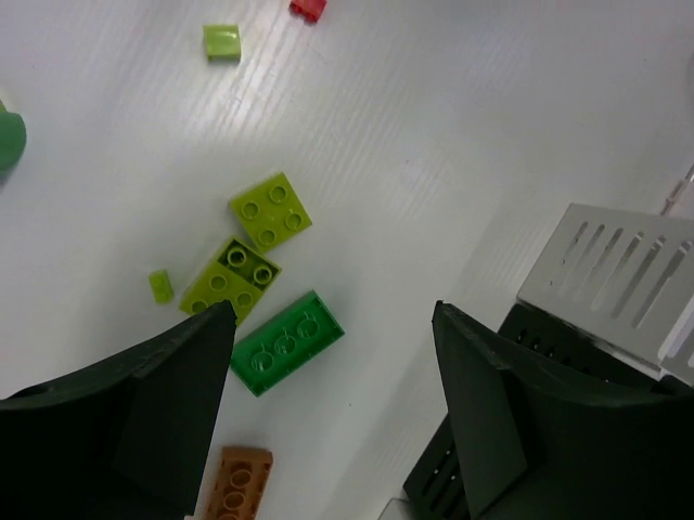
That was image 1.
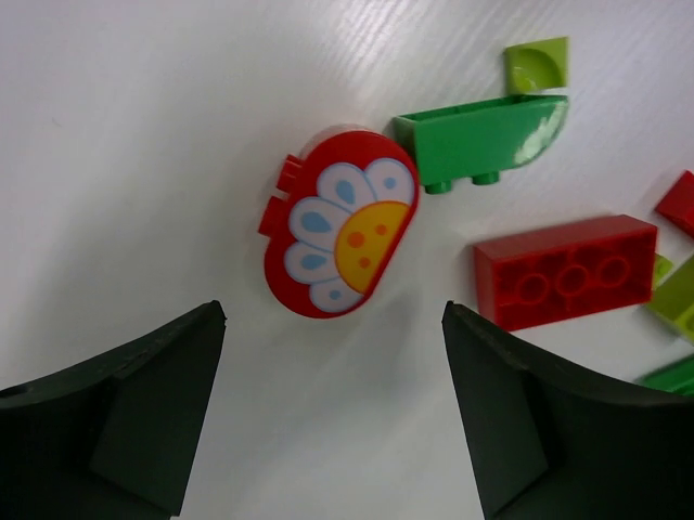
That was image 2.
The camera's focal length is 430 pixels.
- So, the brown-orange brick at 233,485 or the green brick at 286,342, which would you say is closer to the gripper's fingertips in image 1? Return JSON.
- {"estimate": "green brick"}
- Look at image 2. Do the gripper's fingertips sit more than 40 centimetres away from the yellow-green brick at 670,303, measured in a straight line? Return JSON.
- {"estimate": false}
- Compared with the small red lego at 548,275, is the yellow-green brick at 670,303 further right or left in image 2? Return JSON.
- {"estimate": "right"}
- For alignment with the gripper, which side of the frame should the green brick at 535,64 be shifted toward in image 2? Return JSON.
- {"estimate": "left"}
